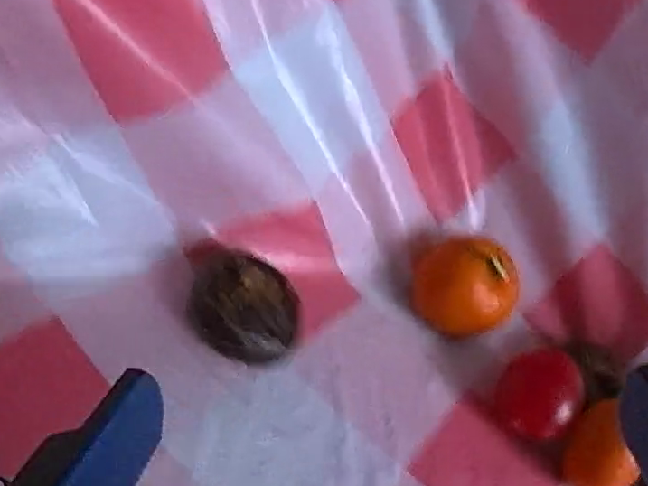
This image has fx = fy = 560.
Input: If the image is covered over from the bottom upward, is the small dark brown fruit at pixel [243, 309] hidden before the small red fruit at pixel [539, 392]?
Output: no
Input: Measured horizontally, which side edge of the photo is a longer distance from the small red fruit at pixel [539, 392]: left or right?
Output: left
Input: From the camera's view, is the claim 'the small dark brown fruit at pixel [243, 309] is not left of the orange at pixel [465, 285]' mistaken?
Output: yes
